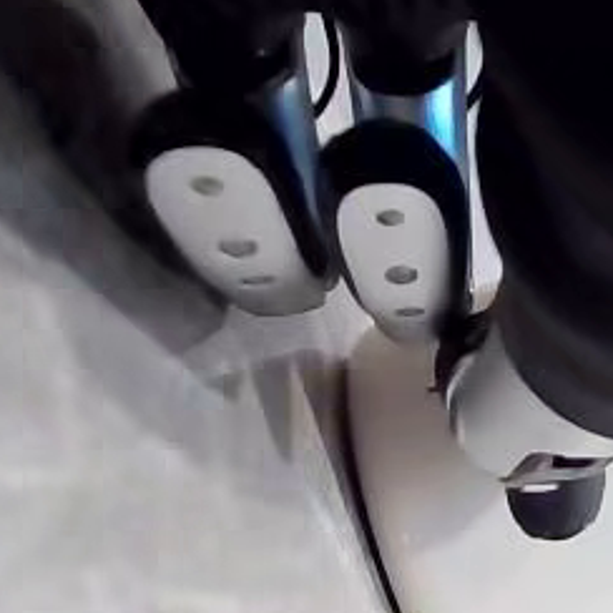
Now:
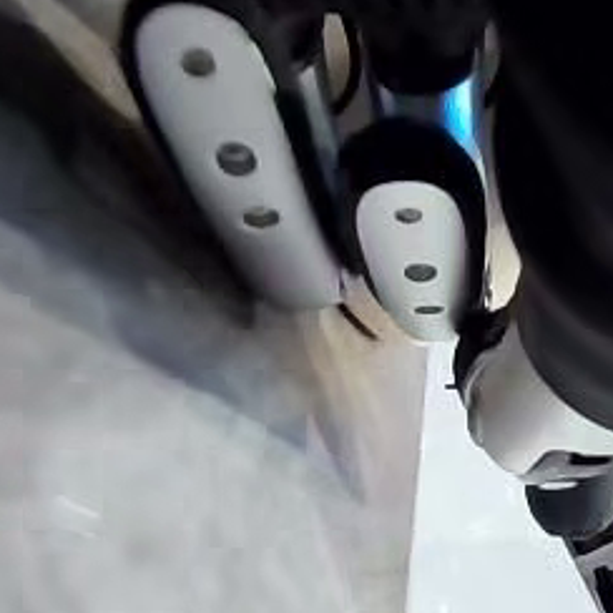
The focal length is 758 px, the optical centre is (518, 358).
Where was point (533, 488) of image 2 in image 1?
on the gripper
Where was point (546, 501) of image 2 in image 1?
on the gripper
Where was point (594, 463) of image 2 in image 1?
on the gripper
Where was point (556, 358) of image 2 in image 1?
on the gripper
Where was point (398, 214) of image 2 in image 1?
moved
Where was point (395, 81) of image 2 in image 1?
on the gripper
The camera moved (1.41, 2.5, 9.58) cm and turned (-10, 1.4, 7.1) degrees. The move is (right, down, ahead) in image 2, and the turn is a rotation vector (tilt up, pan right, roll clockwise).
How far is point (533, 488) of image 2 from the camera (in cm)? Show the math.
Match in image 1: it moves with the camera, so can't triangulate
Depth by eye ~ 11.9 cm
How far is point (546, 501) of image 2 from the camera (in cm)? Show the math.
Match in image 1: it moves with the camera, so can't triangulate
Depth by eye ~ 12.1 cm
